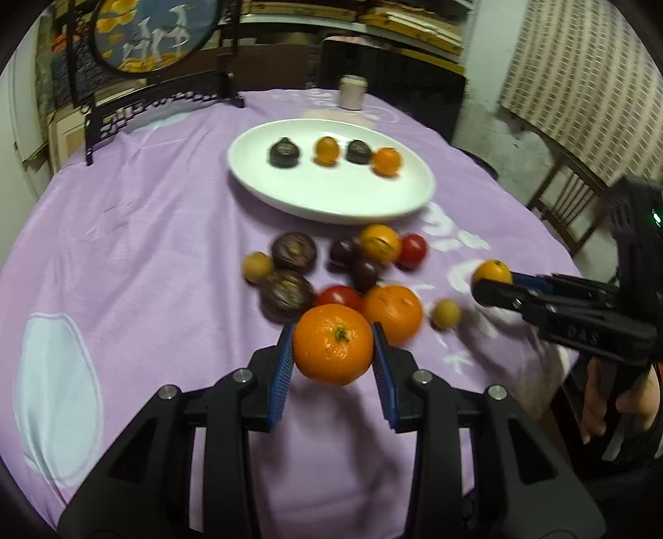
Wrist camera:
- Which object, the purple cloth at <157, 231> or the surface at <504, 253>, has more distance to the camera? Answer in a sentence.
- In terms of distance to the camera, between the purple cloth at <157, 231> and the surface at <504, 253> the larger belongs to the surface at <504, 253>.
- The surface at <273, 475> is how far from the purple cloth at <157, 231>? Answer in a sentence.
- The straight-line distance between the purple cloth at <157, 231> and the surface at <273, 475> is 9.0 in.
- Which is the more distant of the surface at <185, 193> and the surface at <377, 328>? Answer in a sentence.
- Ranking the surface at <185, 193> and the surface at <377, 328> by depth, the farther comes out as the surface at <185, 193>.
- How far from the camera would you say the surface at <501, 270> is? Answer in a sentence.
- Seen from the camera, the surface at <501, 270> lies at a depth of 6.4 in.
